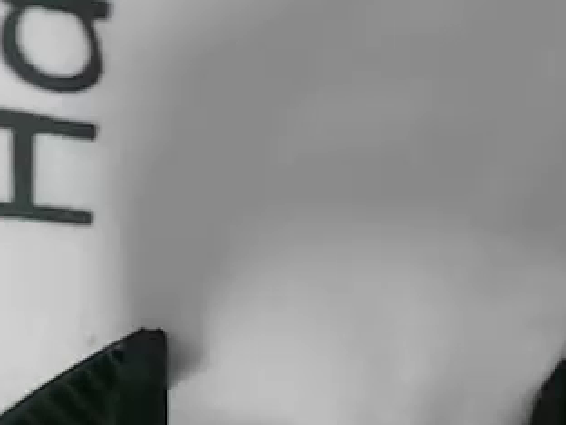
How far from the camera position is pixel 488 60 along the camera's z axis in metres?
0.115

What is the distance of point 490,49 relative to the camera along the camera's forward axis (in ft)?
0.376

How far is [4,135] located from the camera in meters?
0.125

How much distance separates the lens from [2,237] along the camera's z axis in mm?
134

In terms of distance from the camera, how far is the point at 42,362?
0.454 feet

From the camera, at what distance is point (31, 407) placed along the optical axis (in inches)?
4.21

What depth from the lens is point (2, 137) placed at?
0.126m

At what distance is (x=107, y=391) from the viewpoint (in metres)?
0.114
